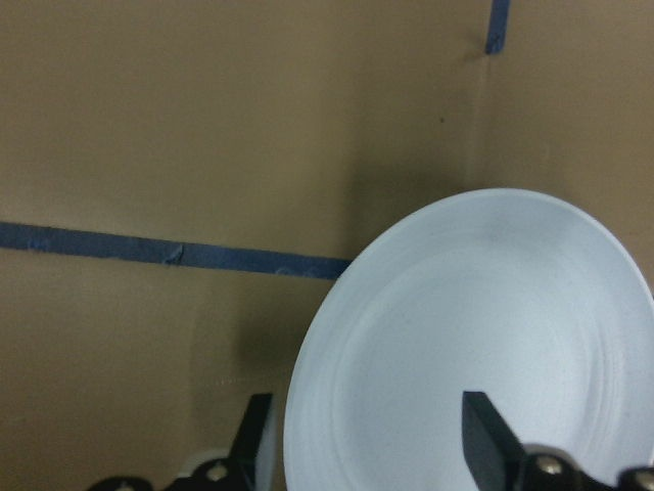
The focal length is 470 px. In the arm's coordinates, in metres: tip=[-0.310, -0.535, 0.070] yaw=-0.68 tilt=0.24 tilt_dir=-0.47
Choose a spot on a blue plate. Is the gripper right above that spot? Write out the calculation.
Blue plate: at (336, 337)
Going straight down, the gripper lands at: (329, 369)
Error right in the picture ≈ 0.003 m
Error up in the picture ≈ 0.015 m
Picture right, in the arm's axes = (cos(yaw), sin(yaw)) = (cos(-0.68), sin(-0.68)) = (0.778, -0.629)
Picture up, in the arm's axes = (-sin(yaw), cos(yaw)) = (0.629, 0.778)
Move = error right × picture right + error up × picture up = 0.003 × (0.778, -0.629) + 0.015 × (0.629, 0.778) = (0.012, 0.010) m
Goal = tip + move = (-0.310, -0.535) + (0.012, 0.010) = (-0.298, -0.525) m
Distance to move = √(0.012² + 0.010²) = 0.016 m
Lined up (within 0.02 m)? 0.016 < 0.02, so yes
